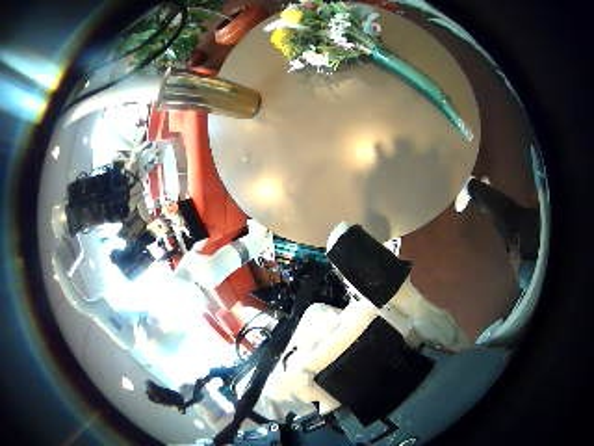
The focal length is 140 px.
If you stretched a string from the round table near column 351, row 149 straight to the spot at pixel column 238, row 108, how long would it be, in centimetres? Use a full sentence. Going straight from the round table near column 351, row 149 to the spot at pixel column 238, row 108 covers 32.1 cm.
Need the closer of the spot at pixel column 173, row 190 and the round table near column 351, row 149 to the camera. Use a full sentence. Of the spot at pixel column 173, row 190 and the round table near column 351, row 149, the camera is closer to the round table near column 351, row 149.
How far is the spot at pixel column 323, row 112 away from the spot at pixel column 173, row 190, in centimetres? Use a full sentence. distance from the spot at pixel column 323, row 112 to the spot at pixel column 173, row 190 is roughly 234.1 cm
What's farther from the viewpoint: the spot at pixel column 238, row 108 or the spot at pixel column 227, row 186? Use a full sentence. Of the spot at pixel column 238, row 108 and the spot at pixel column 227, row 186, the more remote from the camera is the spot at pixel column 227, row 186.
